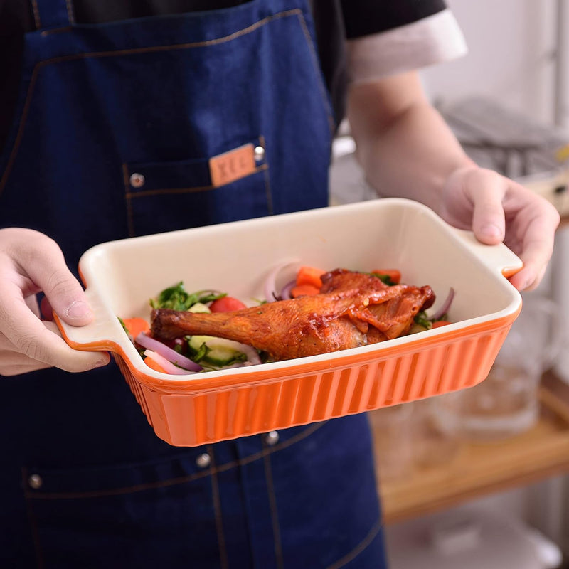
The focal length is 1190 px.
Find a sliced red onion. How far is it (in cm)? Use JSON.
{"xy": [166, 352], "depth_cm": 72.6}
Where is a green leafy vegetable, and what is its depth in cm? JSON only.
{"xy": [183, 298], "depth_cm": 79.7}
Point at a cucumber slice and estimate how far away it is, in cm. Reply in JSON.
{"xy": [217, 350], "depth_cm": 74.6}
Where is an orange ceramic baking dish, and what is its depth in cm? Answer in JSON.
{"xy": [321, 373], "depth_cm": 67.1}
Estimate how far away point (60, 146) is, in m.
0.820
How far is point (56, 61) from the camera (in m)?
0.803
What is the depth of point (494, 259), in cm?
74.5
